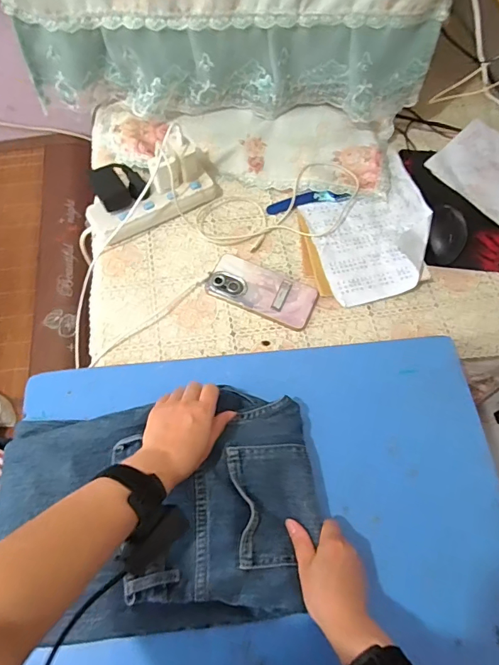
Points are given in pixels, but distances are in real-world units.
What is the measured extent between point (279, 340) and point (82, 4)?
0.569m

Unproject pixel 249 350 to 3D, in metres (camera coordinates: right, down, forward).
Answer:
(0.000, 0.026, 0.634)

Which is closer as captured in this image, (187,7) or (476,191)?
(187,7)

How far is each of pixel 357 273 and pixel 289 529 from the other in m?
0.394

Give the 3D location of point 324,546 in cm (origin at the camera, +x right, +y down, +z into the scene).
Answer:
(7.9, 22.4, 45.5)

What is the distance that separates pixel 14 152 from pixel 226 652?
4.225 feet

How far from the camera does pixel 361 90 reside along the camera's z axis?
69.6 cm

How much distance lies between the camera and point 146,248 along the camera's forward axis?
695 mm

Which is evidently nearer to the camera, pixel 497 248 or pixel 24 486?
pixel 24 486

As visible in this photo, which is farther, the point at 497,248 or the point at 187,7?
the point at 497,248

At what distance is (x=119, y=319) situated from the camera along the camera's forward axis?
0.643 meters

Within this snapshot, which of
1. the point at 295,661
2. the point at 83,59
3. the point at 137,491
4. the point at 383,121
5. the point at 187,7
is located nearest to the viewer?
the point at 137,491

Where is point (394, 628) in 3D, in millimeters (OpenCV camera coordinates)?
(162, 331, 485)

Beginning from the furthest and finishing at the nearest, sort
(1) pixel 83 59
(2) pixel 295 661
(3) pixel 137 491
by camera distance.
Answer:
(1) pixel 83 59, (2) pixel 295 661, (3) pixel 137 491

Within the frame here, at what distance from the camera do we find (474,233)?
733 millimetres

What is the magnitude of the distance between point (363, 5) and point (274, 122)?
21.5cm

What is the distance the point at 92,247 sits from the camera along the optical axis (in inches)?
27.74

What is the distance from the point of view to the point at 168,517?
0.423 m

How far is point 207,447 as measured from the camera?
46.8 cm

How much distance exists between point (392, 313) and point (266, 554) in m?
0.394

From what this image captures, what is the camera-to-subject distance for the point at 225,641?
47.3cm

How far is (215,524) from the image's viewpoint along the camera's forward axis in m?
0.475
